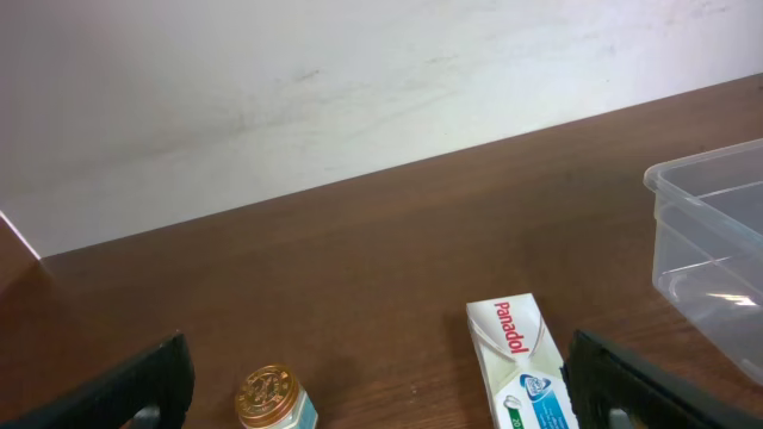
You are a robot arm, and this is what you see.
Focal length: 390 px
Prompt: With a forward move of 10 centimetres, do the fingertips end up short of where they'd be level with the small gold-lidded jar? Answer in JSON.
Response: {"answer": false}

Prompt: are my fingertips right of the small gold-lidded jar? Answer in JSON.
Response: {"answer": true}

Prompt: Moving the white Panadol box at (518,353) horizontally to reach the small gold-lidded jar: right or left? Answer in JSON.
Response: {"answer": "left"}

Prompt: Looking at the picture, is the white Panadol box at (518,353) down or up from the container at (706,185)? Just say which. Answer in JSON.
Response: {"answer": "down"}

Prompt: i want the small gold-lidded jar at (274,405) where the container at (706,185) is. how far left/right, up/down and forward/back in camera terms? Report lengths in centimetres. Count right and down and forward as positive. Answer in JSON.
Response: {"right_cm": 29.8, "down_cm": -13.6, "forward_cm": 4.7}

